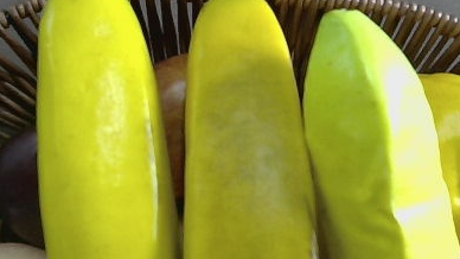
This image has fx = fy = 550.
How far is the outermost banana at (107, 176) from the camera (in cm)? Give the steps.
True size ≈ 3.8 cm
Opposite edges: (41, 186), (169, 168)
Size in the image = √((169 − 41)² + (186 − 168)²) = 129 px
Distance from the camera = focal length × true size / size in the image = 550 × 3.8 / 129 = 16.2 cm
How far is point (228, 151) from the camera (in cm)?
15.2
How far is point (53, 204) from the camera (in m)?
0.159
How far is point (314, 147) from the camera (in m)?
0.157
